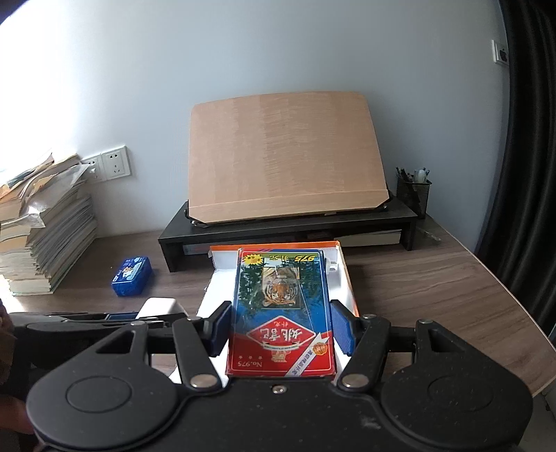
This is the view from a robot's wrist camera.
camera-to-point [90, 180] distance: 58.5 centimeters.
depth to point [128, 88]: 48.4 centimeters.
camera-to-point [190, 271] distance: 47.8 centimeters.
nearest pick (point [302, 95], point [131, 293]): Point [131, 293].
